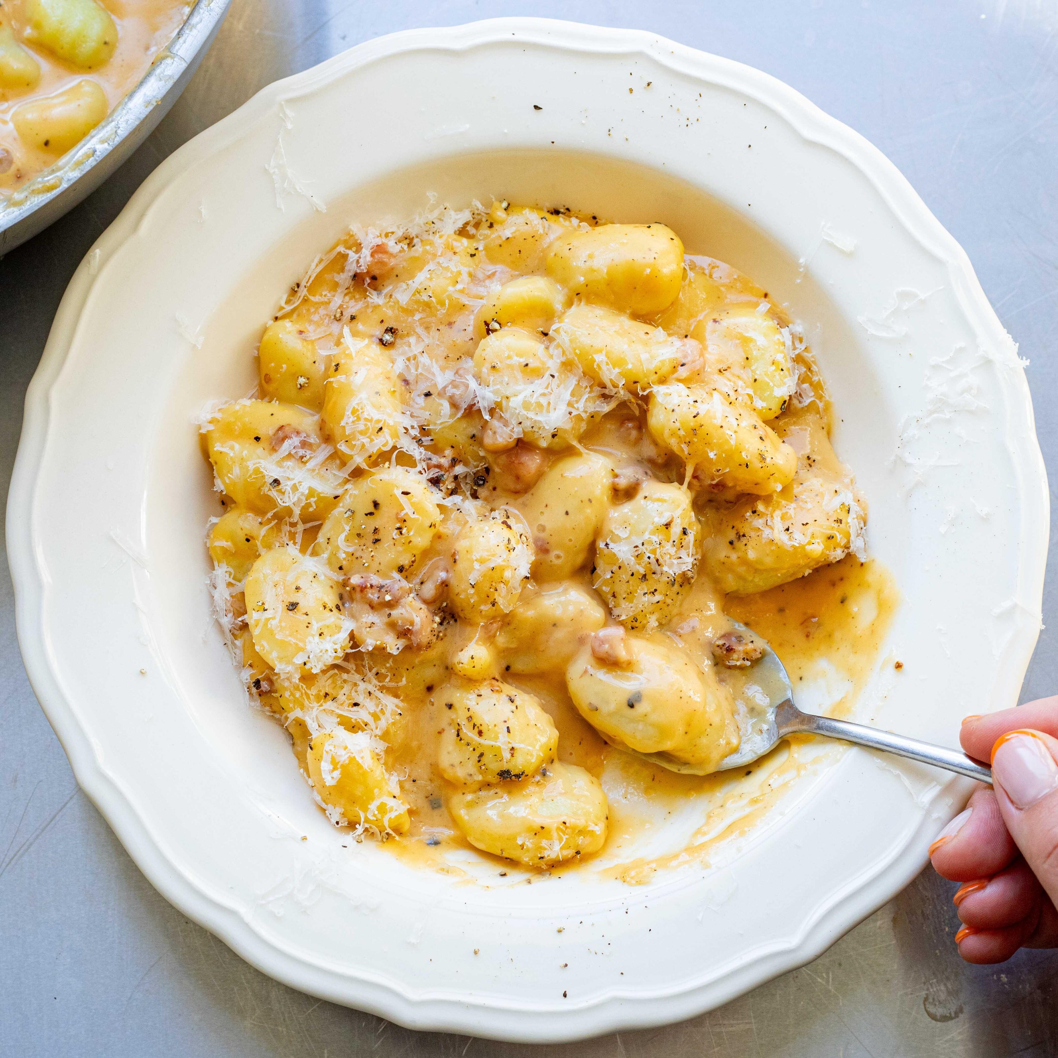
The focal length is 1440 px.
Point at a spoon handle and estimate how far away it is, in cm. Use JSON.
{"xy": [879, 742], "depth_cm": 33.9}
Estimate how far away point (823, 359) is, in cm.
37.5
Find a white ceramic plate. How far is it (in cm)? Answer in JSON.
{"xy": [200, 345], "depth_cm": 35.8}
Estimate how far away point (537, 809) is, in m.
0.354
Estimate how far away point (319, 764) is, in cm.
35.2
